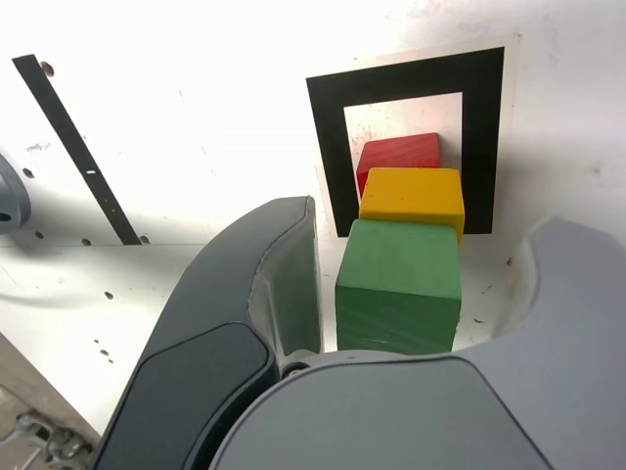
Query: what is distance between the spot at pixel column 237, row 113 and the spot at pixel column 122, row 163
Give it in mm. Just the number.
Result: 103
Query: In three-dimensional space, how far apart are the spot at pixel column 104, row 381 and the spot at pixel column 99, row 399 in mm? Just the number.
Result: 61
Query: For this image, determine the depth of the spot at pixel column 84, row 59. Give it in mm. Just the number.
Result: 231
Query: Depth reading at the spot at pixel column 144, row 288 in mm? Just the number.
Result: 355
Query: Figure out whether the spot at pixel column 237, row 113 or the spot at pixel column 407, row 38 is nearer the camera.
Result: spot at pixel column 407, row 38
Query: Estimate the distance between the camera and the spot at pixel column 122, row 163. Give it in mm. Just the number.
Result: 272
